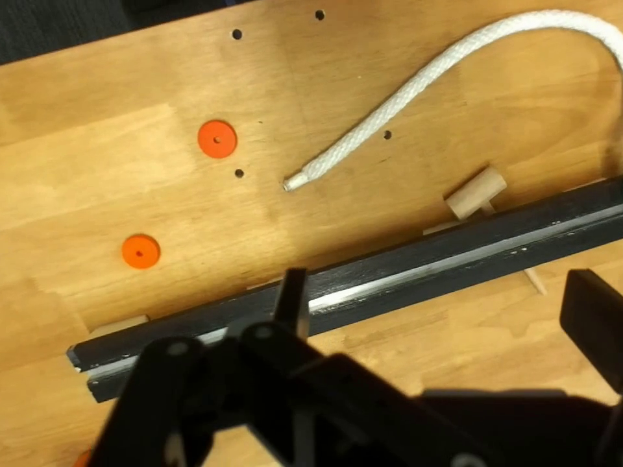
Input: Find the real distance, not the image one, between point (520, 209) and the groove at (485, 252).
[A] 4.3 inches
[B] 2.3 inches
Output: B
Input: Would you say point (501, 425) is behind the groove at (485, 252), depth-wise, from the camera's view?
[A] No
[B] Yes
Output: A
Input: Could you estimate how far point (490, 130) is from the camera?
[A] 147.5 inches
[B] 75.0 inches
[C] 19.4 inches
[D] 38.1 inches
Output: C
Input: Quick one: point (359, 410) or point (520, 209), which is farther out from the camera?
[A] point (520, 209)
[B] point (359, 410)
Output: A
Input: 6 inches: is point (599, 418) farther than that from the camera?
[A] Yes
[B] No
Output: B
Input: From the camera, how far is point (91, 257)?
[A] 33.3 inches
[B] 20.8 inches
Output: B
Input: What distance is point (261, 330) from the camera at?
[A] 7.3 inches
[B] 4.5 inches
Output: B
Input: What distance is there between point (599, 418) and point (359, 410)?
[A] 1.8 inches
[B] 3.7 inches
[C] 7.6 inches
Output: A
